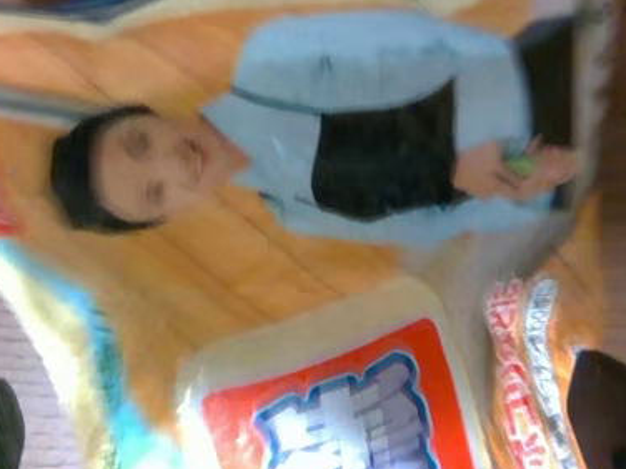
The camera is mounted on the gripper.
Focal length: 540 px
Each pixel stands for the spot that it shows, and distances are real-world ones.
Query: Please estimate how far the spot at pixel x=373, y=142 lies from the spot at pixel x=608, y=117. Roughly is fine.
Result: ~2 inches
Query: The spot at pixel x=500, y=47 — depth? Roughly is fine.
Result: ~4 inches
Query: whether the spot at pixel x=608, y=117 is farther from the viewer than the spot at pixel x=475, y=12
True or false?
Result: True
